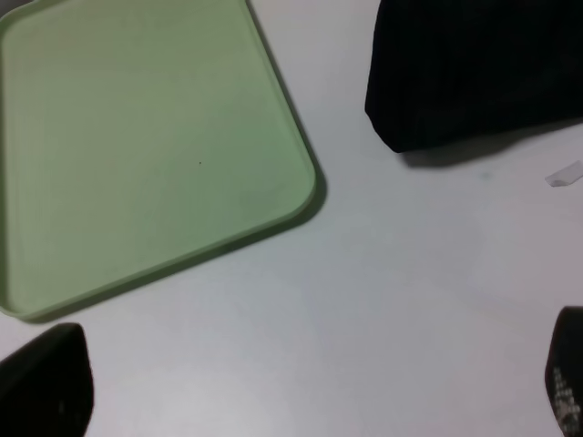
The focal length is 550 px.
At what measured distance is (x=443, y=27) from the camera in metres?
0.397

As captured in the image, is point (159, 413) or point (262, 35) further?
point (262, 35)

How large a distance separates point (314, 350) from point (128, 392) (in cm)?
12.5

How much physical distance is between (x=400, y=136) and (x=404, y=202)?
1.82 inches

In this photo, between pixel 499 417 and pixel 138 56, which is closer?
pixel 499 417

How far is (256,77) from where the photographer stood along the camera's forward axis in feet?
1.526

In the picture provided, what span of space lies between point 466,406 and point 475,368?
0.023 meters

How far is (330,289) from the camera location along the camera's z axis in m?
0.369

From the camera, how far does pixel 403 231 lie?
14.85 inches

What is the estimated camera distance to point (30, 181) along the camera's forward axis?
1.530 ft

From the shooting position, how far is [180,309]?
385 mm

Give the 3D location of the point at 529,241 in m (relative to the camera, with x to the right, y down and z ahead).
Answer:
(0.152, 0.017, 0.355)

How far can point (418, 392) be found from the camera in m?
0.325

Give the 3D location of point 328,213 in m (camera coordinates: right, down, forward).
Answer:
(0.027, -0.001, 0.396)

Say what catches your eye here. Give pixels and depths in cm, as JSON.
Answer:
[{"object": "shirt", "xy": [474, 74], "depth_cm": 39.5}]

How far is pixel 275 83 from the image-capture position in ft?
1.480

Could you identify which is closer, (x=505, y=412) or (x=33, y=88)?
(x=505, y=412)

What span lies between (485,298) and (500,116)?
128 millimetres
